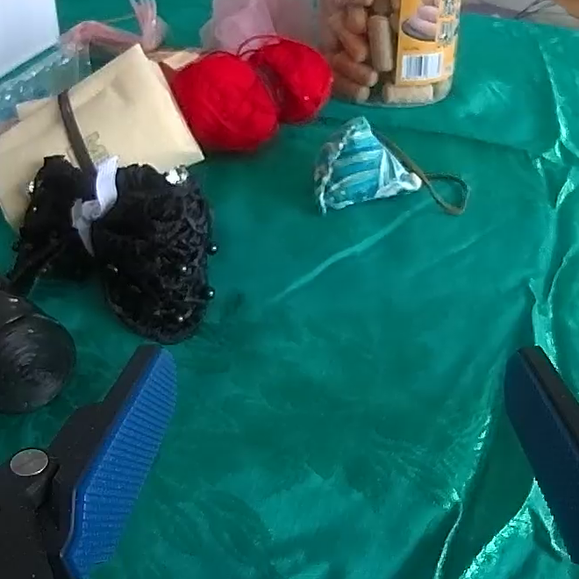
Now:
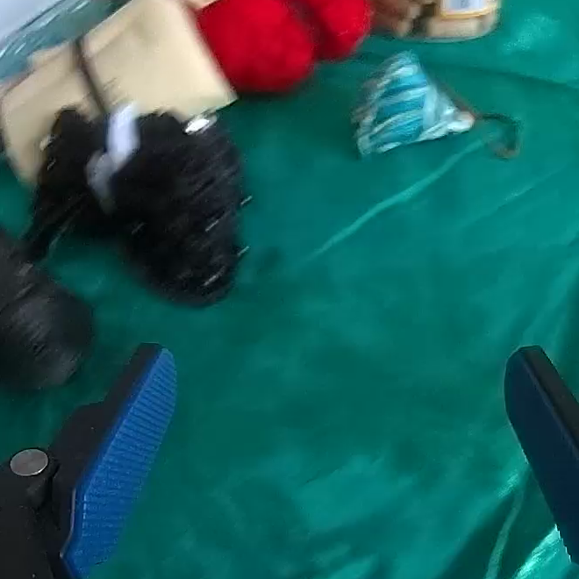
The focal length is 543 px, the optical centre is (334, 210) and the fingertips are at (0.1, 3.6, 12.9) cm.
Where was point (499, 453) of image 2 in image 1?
[443, 471]
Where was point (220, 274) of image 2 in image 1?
[191, 312]
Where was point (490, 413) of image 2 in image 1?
[434, 437]
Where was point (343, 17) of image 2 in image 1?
[307, 83]
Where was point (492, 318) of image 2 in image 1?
[437, 354]
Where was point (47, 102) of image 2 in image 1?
[32, 150]
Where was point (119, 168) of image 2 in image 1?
[99, 215]
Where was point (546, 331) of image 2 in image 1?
[487, 366]
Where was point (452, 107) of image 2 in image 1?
[404, 168]
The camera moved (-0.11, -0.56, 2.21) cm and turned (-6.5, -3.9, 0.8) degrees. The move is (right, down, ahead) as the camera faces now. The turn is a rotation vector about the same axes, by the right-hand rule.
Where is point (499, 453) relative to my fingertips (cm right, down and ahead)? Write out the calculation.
Same point in image 1: (443, 471)
Lens distortion: large, but it mostly cancels out here
Corrected for the turn = (443, 471) rotated by (6.5, 3.9, -0.8) degrees = (479, 400)
Parallax in y = 400 - 453 = -53 px
Pixels from centre = 400 - 210 = 190 px
Depth = (focal length * move down - pixels from centre * move ahead) / parallax = (543 * (-0.56) - 190 * 2.21) / (-53) = (-304.08 - 419.9) / (-53) = -723.98 / (-53) = 13.7 cm
Right of the camera ~ 4.6 cm
Down from the camera ~ 6.8 cm
From the fingertips = (right, down, depth) - fingertips = (4.6, 6.8, 13.7) - (0.1, 3.6, 12.9) = (4.5, 3.2, 0.8) cm
Would closing now pinch that exact spot? no
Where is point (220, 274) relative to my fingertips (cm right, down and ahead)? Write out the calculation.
Same point in image 1: (191, 312)
Lens distortion: too large to triangulate
Estimated depth ~ 19.0 cm
Right of the camera = (x - centre x) * depth / focal length = (220 - 334) * 19.0 / 543 = -4.0 cm
Down from the camera = (y - centre y) * depth / focal length = (274 - 210) * 19.0 / 543 = 2.2 cm
From the fingertips = (right, down, depth) - fingertips = (-4.0, 2.2, 19.0) - (0.1, 3.6, 12.9) = (-4.1, -1.4, 6.1) cm
Would closing now pinch that exact spot? no
